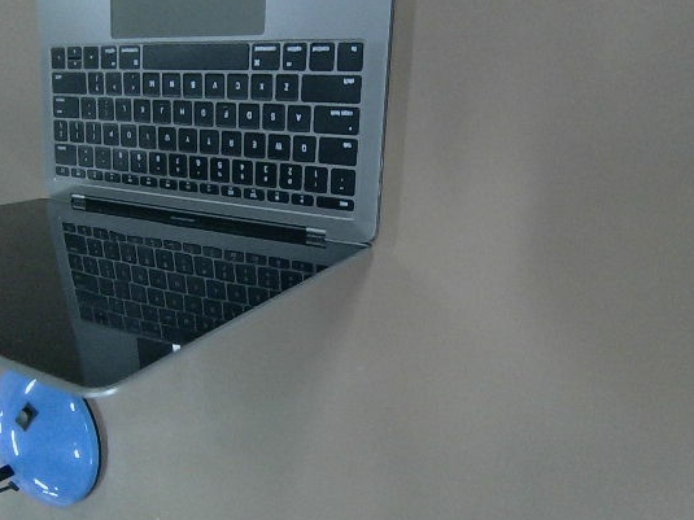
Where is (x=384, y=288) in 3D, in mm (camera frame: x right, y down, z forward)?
(23, 18, 375)

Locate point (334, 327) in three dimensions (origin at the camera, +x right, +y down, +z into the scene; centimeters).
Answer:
(-0.9, 4.5, 39.7)

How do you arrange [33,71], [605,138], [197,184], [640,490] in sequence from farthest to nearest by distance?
[33,71]
[197,184]
[640,490]
[605,138]

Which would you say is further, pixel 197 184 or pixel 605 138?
pixel 197 184

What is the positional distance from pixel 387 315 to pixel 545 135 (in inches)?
5.60

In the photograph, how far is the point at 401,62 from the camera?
1.131 feet

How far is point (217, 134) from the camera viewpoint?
1.325 feet

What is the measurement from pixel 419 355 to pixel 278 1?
0.769ft

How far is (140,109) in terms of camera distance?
0.432 metres

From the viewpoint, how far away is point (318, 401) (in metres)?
0.413

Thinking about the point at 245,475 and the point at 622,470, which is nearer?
the point at 622,470

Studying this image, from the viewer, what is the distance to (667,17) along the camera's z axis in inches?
11.11

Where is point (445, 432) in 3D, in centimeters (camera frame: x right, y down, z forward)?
(6.1, 10.7, 37.2)

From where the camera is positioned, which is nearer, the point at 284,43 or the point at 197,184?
the point at 284,43

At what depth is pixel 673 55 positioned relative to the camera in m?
0.283

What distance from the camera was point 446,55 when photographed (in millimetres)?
332

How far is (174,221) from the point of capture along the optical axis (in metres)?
0.425

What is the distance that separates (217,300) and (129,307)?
0.038 metres

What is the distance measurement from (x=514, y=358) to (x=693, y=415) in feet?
0.303

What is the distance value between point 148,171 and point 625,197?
12.54 inches

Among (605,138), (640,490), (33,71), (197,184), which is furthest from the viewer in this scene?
(33,71)

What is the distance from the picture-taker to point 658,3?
11.13 inches

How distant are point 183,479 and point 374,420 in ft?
0.631
